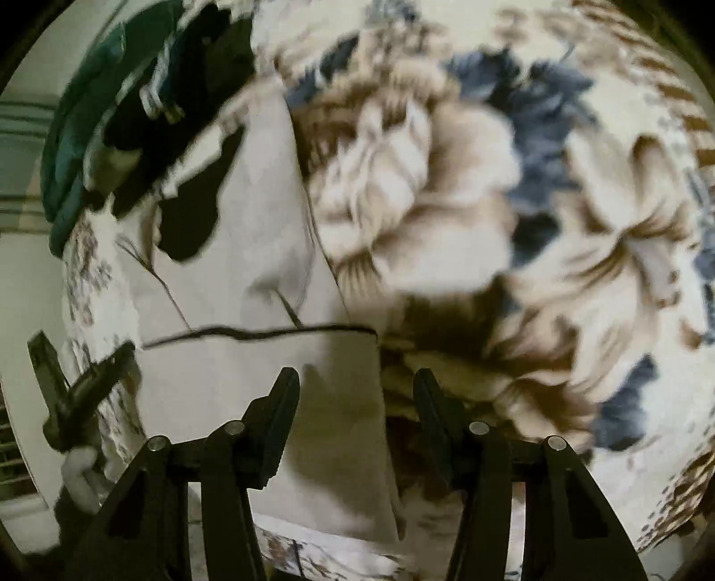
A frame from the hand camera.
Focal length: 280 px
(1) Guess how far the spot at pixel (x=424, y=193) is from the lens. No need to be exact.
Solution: Depth: 13 cm.
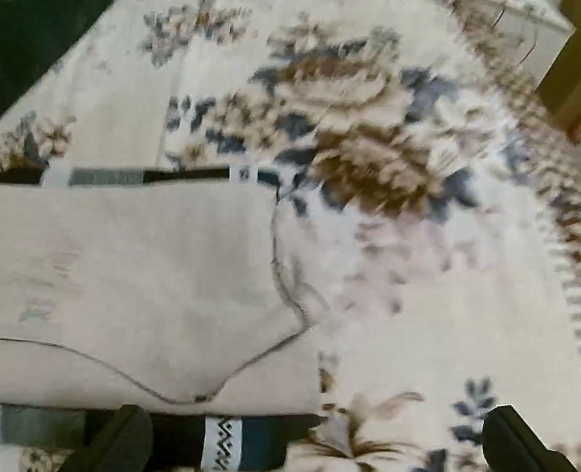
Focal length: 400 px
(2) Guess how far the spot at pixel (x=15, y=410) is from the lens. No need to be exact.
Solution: Depth: 18 cm.
